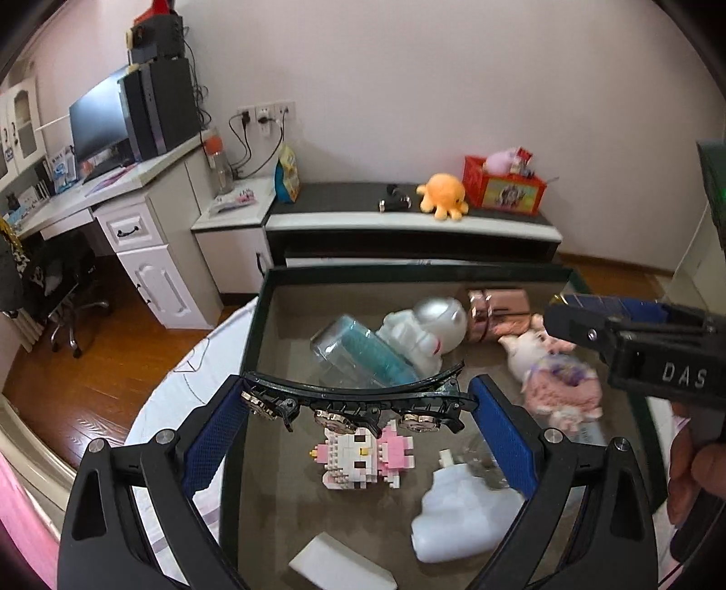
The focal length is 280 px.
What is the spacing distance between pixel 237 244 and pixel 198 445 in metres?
0.997

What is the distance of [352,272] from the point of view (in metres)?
0.206

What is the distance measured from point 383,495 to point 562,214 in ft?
5.498

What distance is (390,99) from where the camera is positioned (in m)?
0.895

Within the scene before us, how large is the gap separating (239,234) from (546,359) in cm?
97.5

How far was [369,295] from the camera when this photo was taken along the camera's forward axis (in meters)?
0.219

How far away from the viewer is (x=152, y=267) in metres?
0.815

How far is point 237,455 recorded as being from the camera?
119 millimetres

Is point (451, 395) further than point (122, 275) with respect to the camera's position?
No

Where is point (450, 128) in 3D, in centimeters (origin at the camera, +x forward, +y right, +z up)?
(96.8, 39.6, 71.5)

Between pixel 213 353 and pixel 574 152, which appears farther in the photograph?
pixel 574 152

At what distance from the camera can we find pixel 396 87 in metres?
0.856

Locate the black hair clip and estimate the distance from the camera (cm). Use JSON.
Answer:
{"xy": [358, 399], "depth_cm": 9.7}

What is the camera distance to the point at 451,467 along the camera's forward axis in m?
0.126

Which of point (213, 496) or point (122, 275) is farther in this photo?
point (122, 275)

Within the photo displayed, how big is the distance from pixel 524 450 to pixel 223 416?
0.099 m

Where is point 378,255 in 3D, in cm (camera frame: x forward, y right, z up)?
(96.8, 7.6, 14.9)

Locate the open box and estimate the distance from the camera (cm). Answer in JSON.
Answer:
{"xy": [254, 345], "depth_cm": 16.5}

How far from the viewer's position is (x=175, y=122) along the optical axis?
2.325 ft
